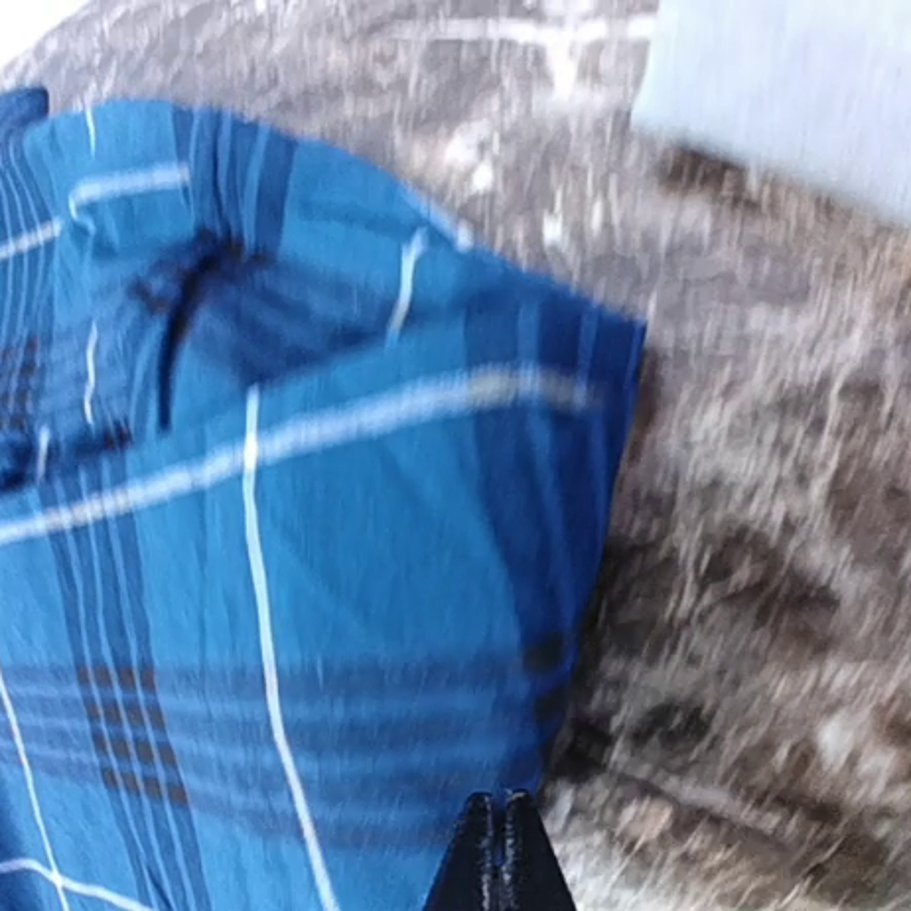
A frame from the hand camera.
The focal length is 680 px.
Do we move right or left to line up with the plaid cloth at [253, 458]?
A: left
B: right
Answer: A
Please estimate how far the plaid cloth lies ahead of the gripper tips along its pointing axis.
Answer: 4 cm
